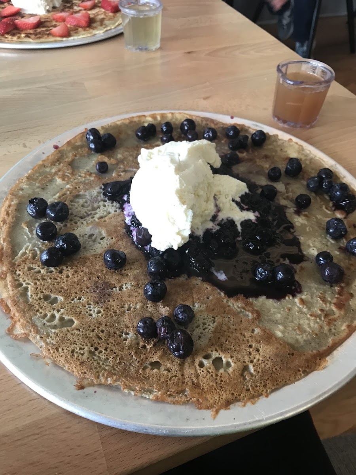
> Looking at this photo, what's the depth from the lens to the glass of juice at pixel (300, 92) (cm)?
Approximately 57.0 centimetres.
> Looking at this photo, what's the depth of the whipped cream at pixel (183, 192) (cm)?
Approximately 44.0 centimetres.
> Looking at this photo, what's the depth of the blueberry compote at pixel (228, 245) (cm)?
Approximately 45.4 centimetres.
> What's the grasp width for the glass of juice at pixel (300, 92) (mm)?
Approximately 53 millimetres.
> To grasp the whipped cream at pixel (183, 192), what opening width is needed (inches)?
Approximately 3.8 inches.
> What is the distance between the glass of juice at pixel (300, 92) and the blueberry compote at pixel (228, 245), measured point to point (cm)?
Approximately 21.2 centimetres.
